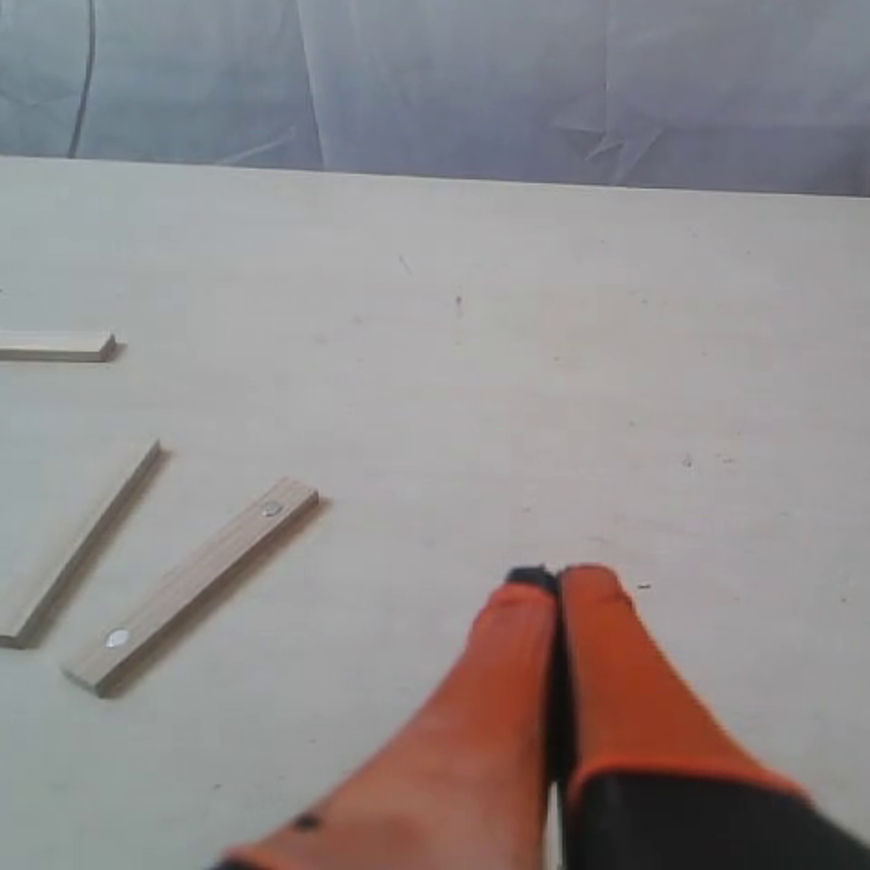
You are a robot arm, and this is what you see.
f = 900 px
The distance separating the wooden stick at 191,585 from the fingertips is 26.7cm.
